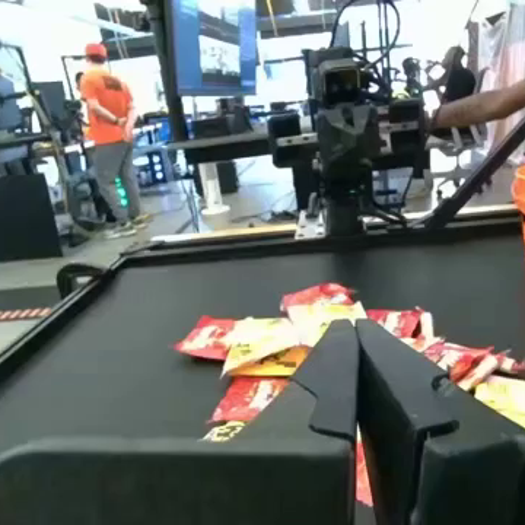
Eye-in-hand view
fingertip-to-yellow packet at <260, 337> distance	34.5 cm
